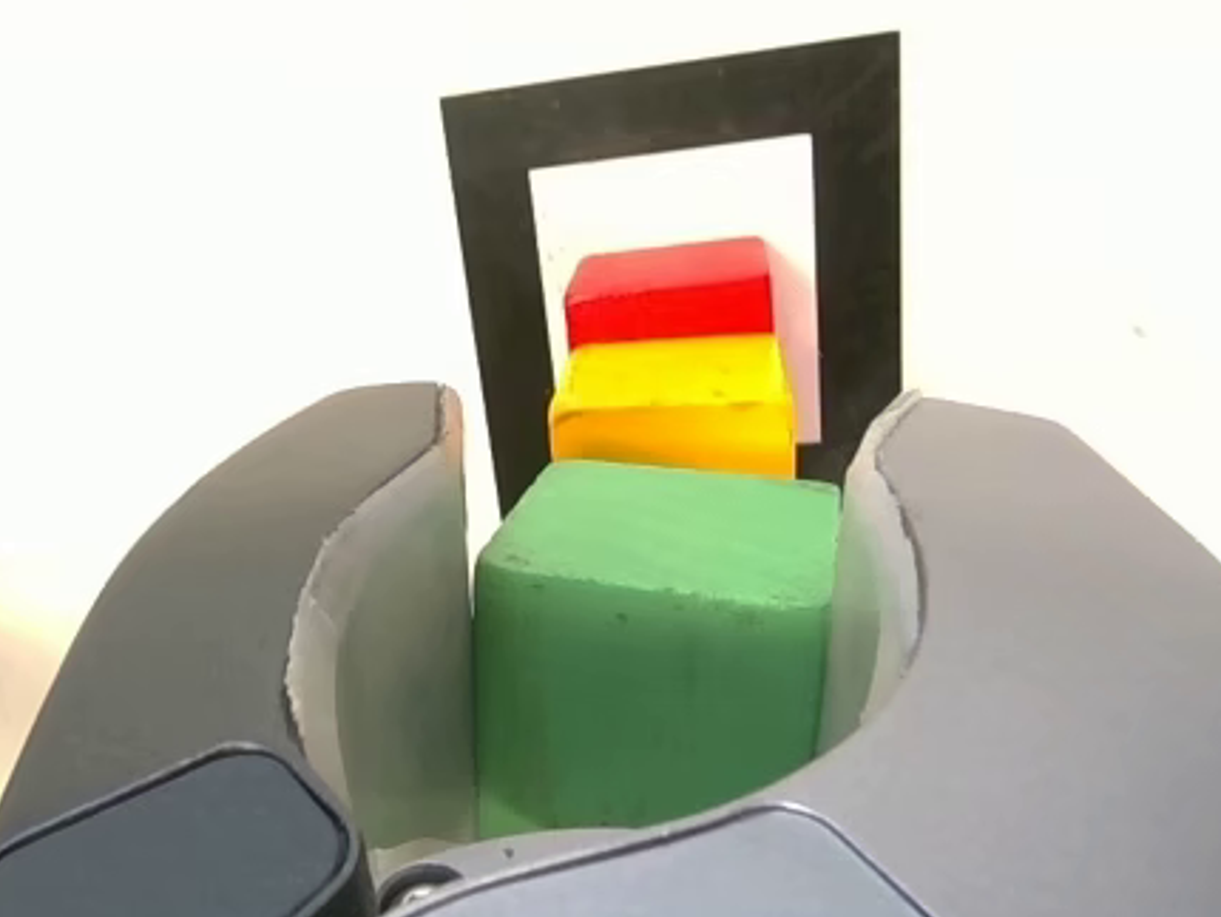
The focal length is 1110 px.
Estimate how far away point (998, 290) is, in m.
0.239
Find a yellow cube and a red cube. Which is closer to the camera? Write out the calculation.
Yellow cube: at (674, 398), depth ≈ 18.6 cm
Red cube: at (668, 285), depth ≈ 21.8 cm
Depths: 18.6 < 21.8
Closer to the camera: yellow cube
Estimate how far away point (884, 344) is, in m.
0.248
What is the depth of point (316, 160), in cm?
25.7
